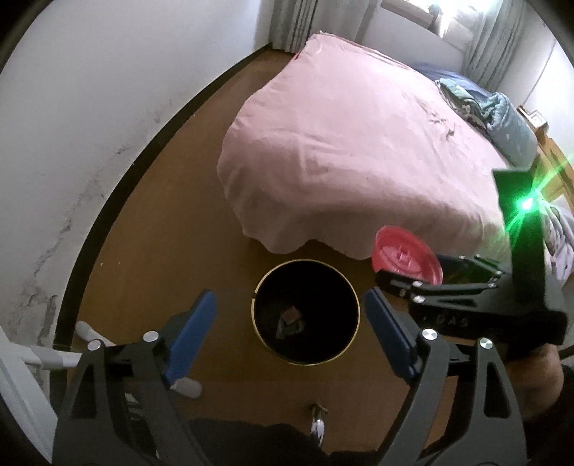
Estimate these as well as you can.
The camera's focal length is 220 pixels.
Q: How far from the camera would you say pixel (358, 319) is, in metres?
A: 0.44 m
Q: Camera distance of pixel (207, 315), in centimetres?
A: 10 cm
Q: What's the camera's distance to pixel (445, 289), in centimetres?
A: 11 cm
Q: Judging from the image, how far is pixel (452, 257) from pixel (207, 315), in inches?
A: 9 in
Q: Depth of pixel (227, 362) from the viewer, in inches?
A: 22 in
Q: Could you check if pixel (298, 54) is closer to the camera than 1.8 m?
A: yes
